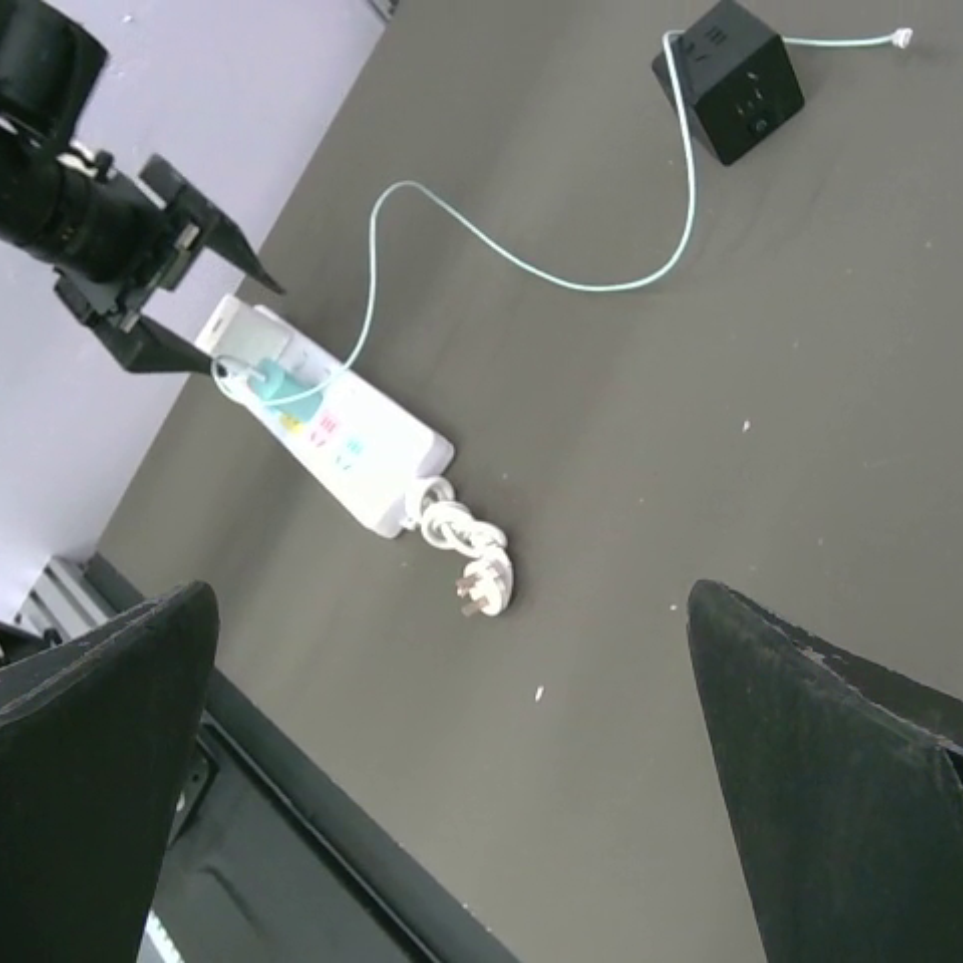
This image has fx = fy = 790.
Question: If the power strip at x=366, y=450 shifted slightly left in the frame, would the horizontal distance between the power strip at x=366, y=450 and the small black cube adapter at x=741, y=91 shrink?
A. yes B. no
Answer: B. no

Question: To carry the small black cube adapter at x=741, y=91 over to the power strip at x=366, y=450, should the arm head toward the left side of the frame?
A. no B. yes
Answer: B. yes

